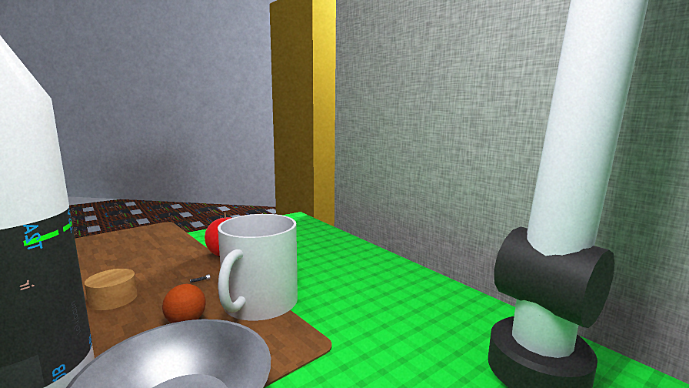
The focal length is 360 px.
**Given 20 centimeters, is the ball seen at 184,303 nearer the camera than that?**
nope

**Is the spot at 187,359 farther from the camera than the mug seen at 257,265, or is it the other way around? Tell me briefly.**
The mug seen at 257,265 sits farther back.

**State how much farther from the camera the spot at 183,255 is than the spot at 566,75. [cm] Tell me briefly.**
By about 29.9 centimeters.

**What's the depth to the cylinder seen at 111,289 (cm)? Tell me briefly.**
That's 41.4 centimeters.

